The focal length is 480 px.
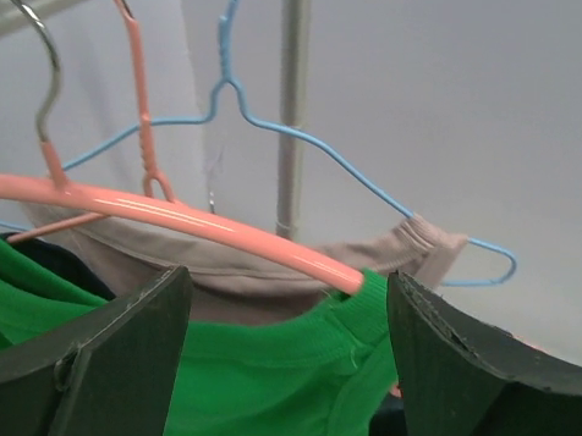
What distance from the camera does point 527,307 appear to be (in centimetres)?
64.3

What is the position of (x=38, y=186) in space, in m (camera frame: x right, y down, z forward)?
(-0.099, -0.012, 0.190)

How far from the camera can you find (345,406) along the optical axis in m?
0.254

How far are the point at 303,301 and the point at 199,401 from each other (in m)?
0.122

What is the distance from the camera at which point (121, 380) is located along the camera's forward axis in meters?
0.096

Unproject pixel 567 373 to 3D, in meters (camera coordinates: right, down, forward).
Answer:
(0.041, 0.023, 0.070)

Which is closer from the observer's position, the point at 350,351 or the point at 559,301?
the point at 350,351

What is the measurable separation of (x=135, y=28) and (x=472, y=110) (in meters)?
0.424

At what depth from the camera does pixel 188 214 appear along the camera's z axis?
19.7cm

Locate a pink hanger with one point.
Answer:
(219, 230)

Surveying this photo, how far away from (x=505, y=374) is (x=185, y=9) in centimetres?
62.9

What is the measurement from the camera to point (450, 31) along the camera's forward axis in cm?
46.9

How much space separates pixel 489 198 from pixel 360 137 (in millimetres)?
172

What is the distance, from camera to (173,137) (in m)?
0.673

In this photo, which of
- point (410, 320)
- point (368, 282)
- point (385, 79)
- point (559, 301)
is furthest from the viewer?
point (559, 301)

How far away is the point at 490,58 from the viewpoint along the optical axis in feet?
1.525

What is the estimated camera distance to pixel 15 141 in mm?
446

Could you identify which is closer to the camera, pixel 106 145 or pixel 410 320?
pixel 410 320
